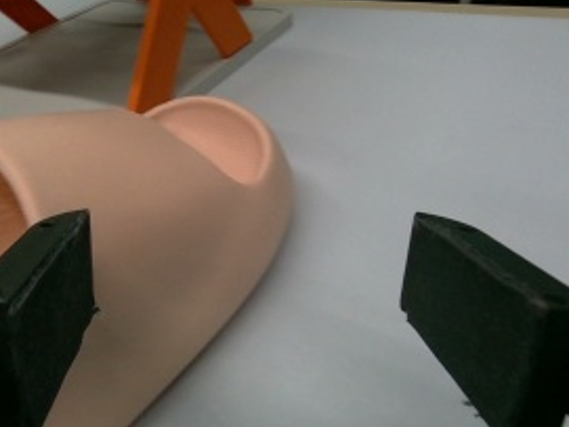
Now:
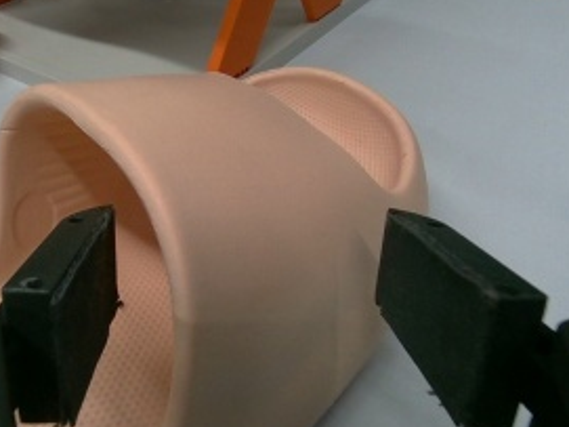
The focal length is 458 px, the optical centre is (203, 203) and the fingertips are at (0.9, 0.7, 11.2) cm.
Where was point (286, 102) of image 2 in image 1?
[175, 127]
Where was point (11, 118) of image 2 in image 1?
out of view
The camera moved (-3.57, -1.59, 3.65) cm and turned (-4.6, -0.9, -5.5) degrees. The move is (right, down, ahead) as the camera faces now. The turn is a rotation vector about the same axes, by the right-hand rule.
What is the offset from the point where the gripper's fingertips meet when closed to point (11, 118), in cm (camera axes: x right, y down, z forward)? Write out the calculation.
In image 1: out of view, so can't triangulate
Depth ≈ 11.9 cm
Right of the camera = (x − centre x) × depth / focal length = (11 − 203) × 11.9 / 458 = -5.0 cm
Down from the camera = (y − centre y) × depth / focal length = (118 − 203) × 11.9 / 458 = -2.2 cm
From the fingertips = (right, down, depth) − fingertips = (-5.0, -2.2, 11.9) − (0.9, 0.7, 11.2) = (-5.9, -2.9, 0.7) cm
Between the fingers? no
